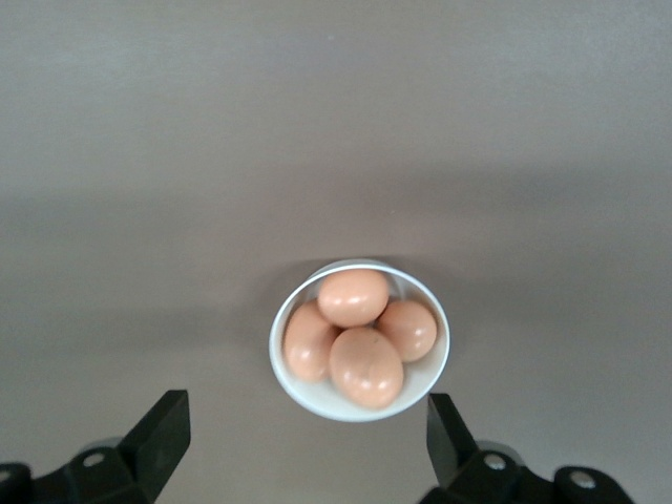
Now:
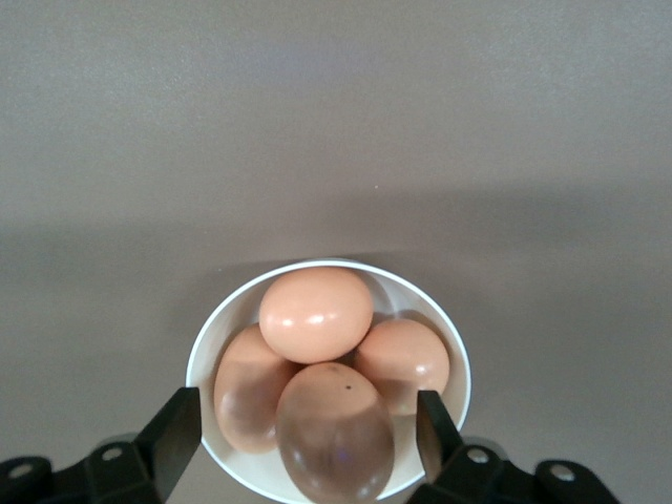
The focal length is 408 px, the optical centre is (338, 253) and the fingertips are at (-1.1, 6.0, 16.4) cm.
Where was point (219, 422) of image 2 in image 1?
[290, 361]
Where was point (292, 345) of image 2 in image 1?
[338, 317]
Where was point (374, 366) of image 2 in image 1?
[389, 329]
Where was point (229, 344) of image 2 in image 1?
[293, 314]
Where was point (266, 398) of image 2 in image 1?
[322, 347]
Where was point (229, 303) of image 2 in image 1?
[297, 292]
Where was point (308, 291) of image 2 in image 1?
[349, 283]
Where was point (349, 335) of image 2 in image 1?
[374, 310]
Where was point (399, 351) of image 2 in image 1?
[405, 321]
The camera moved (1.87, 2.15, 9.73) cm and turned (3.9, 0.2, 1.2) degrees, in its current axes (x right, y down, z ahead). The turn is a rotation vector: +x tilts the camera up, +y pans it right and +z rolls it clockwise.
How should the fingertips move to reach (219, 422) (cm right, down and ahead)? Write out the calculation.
Same point in image 1: (290, 361)
Lens distortion: small
Corrected for the turn = (290, 361) rotated by (-3.9, -0.2, -1.2) degrees = (290, 392)
Parallax in x = 290 - 219 = 71 px
Pixels from centre = 290 - 338 = -48 px
Depth = (focal length × move right - pixels from centre × move ahead) / parallax = (408 × 1.87 - (-48) × 9.73) / 71 = (762.96 - (-467.04)) / 71 = 1230 / 71 = 17.3 cm
Right of the camera = (x - centre x) × depth / focal length = (219 - 338) × 17.3 / 408 = -5.0 cm
Down from the camera = (y - centre y) × depth / focal length = (422 - 253) × 17.3 / 408 = 7.2 cm
From the fingertips = (right, down, depth) - fingertips = (-5.0, 7.2, 17.3) - (-1.1, 6.0, 16.4) = (-3.9, 1.2, 0.9) cm
Is that point where the fingertips would close? maybe
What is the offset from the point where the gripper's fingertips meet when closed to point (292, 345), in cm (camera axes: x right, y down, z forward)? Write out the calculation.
Same point in image 1: (338, 317)
Lens distortion: small
Corrected for the turn = (338, 317) rotated by (-3.9, -0.2, -1.2) degrees = (338, 346)
Parallax in x = 338 - 292 = 46 px
Pixels from centre = 338 - 338 = 0 px
Depth = (focal length × move right - pixels from centre × move ahead) / parallax = (408 × 1.87 - 0 × 9.73) / 46 = (762.96 - 0) / 46 = 762.96 / 46 = 16.6 cm
Right of the camera = (x - centre x) × depth / focal length = (292 - 338) × 16.6 / 408 = -1.9 cm
Down from the camera = (y - centre y) × depth / focal length = (345 - 253) × 16.6 / 408 = 3.7 cm
From the fingertips = (right, down, depth) - fingertips = (-1.9, 3.7, 16.6) - (-1.1, 6.0, 16.4) = (-0.8, -2.3, 0.2) cm
Is that point where the fingertips would close? no
